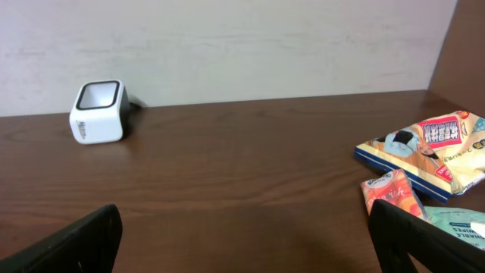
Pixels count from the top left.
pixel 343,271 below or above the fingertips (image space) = below
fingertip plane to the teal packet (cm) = 13.3
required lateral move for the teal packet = right
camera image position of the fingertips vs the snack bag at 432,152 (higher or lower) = lower
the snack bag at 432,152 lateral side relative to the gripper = right
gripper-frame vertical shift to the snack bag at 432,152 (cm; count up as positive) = -7.8
